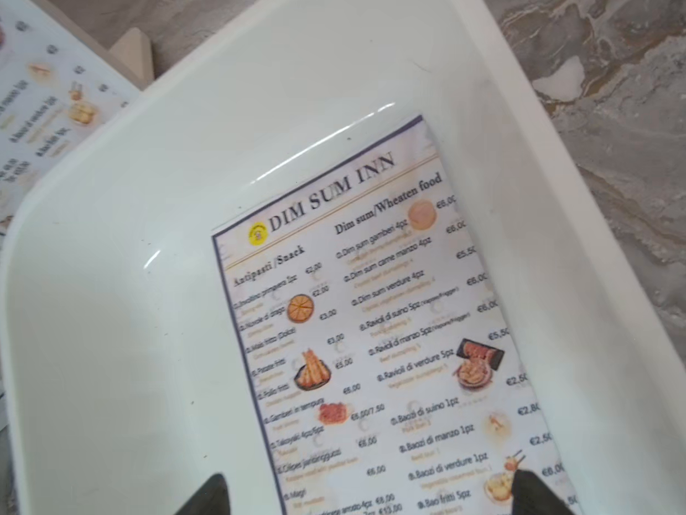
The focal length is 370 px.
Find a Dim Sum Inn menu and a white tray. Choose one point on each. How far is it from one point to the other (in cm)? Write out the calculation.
Dim Sum Inn menu: pixel (401, 418), depth ≈ 18.2 cm
White tray: pixel (371, 42), depth ≈ 15.5 cm
Difference in the image plane ≈ 15.6 cm
Depth difference = 18.2 - 15.5 = 2.7 cm
Straight-line distance = sqrt(difference in the image plane^2 + depth difference^2) = sqrt(15.6^2 + 2.7^2) = 15.8 cm
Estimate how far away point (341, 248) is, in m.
0.198
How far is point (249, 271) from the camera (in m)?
0.218
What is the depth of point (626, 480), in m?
0.144
